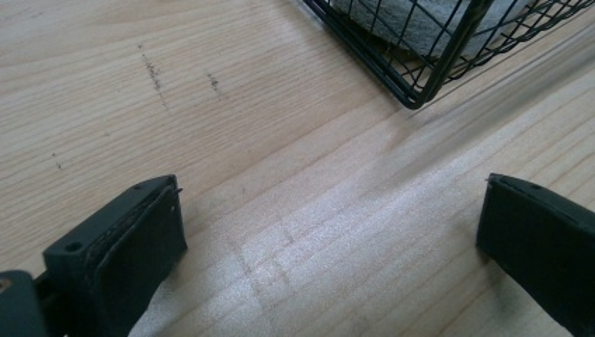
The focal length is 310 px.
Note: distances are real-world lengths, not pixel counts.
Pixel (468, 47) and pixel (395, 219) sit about 0.075 m from each other.
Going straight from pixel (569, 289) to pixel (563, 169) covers 0.066 m.
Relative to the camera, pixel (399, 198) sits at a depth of 0.105 m.
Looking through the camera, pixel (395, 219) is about 0.101 m away.
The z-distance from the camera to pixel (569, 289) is 0.064 m.
